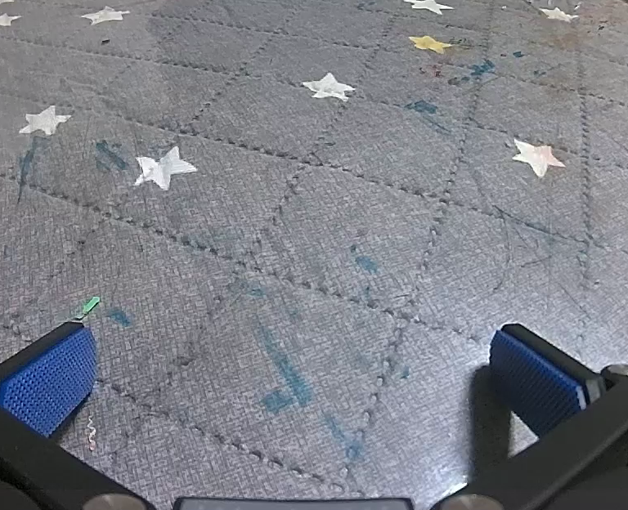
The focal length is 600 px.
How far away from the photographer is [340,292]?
0.587 feet

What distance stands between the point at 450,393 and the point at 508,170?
4.18 inches

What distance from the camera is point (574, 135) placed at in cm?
24.6

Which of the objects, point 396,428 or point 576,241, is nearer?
point 396,428

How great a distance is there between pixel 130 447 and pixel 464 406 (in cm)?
8.4

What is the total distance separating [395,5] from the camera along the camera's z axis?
0.345 m

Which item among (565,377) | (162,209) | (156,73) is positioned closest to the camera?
(565,377)

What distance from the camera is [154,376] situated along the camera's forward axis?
0.155 metres

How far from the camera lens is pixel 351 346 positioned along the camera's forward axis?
16.5 centimetres

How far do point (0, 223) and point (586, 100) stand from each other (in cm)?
26.4

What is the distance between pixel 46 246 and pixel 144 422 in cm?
7.7

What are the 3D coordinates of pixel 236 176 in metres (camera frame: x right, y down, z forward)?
(-0.028, -0.028, 0.217)

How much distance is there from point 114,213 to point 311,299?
0.076 meters

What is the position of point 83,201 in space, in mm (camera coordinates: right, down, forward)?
(-81, -18, 204)

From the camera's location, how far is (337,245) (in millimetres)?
193

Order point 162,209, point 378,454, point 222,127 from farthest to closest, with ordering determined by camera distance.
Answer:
point 222,127, point 162,209, point 378,454

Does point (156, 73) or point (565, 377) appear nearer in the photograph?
point (565, 377)

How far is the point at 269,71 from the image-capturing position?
0.906 feet

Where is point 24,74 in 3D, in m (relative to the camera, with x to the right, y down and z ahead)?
(-0.147, -0.089, 0.274)

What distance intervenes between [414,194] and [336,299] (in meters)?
0.057

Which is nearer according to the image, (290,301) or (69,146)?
(290,301)

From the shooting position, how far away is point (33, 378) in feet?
0.342

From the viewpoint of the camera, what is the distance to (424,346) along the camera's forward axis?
0.543 feet
